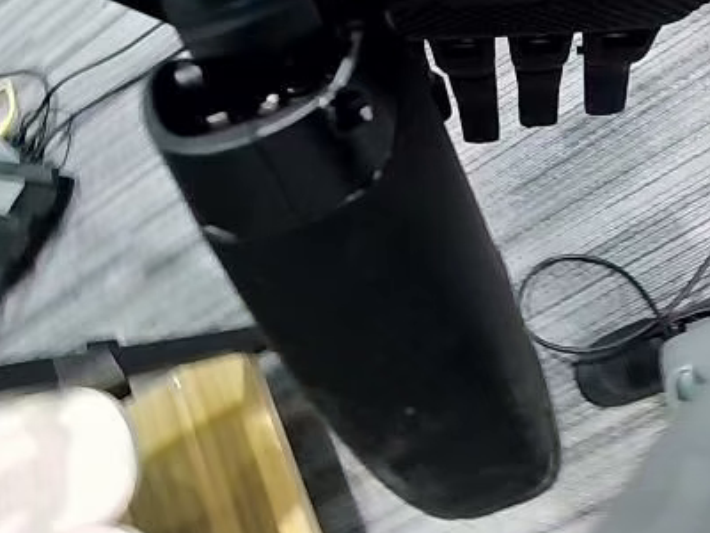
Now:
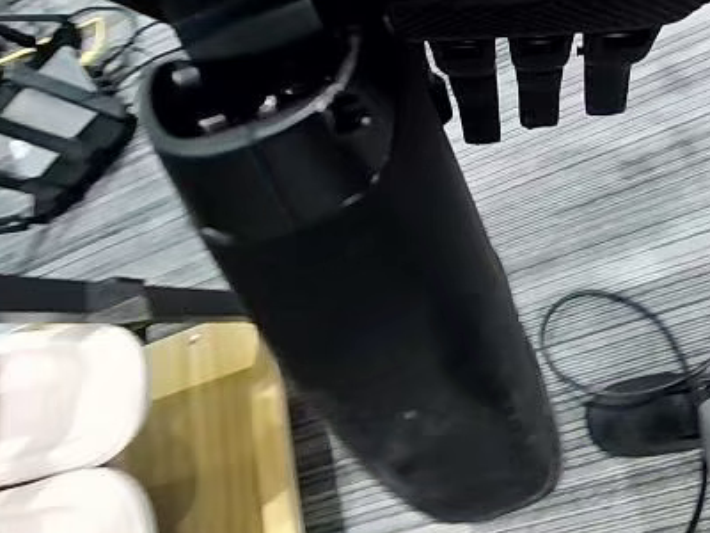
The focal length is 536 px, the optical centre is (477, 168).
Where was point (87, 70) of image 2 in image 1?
[7, 140]
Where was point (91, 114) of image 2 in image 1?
[19, 186]
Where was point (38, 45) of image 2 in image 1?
out of view
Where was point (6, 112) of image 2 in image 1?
out of view
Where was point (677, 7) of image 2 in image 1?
on the gripper
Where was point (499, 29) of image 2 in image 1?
on the gripper
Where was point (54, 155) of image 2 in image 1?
out of view
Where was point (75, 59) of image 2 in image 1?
out of view
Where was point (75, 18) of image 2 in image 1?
out of view
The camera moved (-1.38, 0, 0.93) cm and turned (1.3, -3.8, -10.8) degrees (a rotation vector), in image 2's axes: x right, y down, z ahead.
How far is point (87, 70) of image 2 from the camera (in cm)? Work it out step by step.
In image 1: (7, 140)
Lens distortion: small
Without the rotation = (7, 140) rotated by (-1.3, 3.8, 10.8) degrees = (79, 74)
Disparity in x = 79 - 87 = -8 px, too small to triangulate
Depth by eye ≈ 84.1 cm
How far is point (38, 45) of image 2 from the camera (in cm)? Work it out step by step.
In image 1: out of view, so can't triangulate
Depth by eye ≈ 85.8 cm
